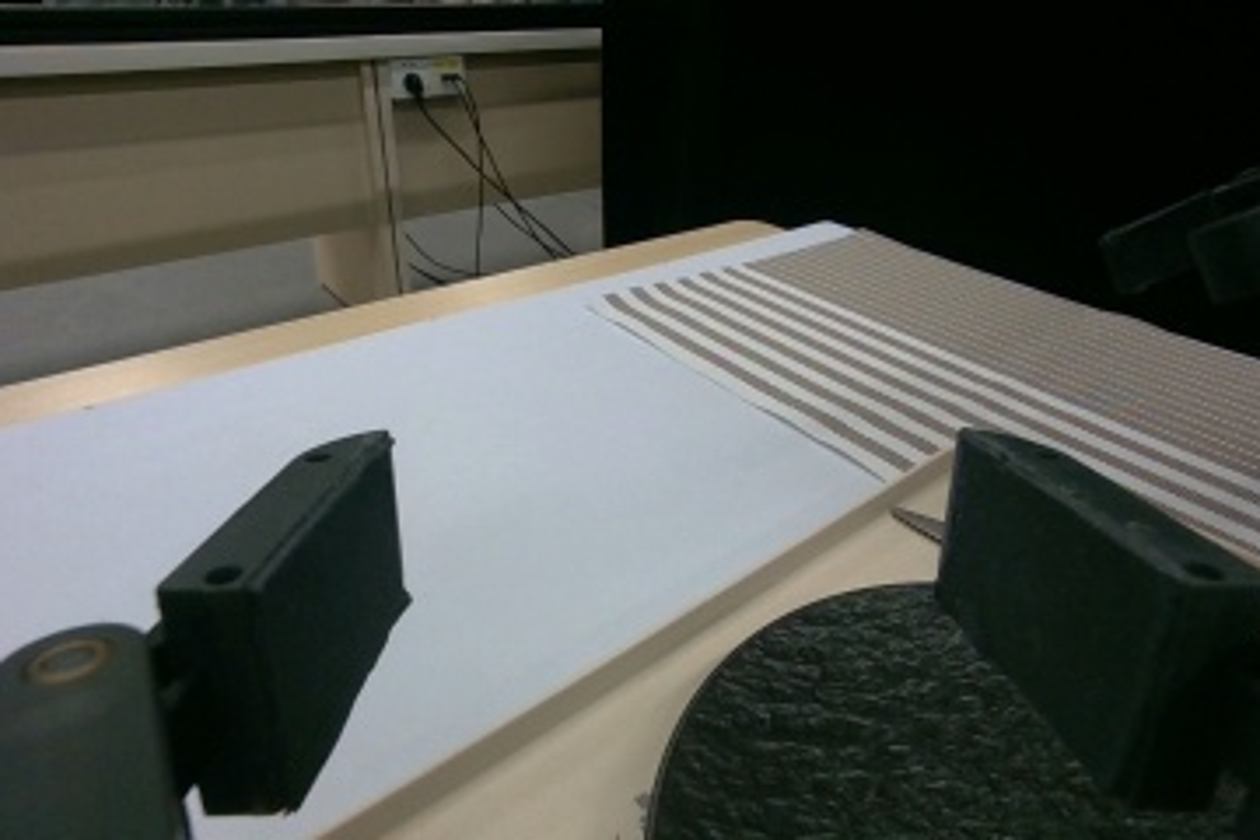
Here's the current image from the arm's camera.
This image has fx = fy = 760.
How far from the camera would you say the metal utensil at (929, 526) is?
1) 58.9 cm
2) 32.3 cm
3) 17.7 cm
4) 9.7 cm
2
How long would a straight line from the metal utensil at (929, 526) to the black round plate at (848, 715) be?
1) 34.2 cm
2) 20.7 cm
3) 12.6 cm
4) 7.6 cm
3
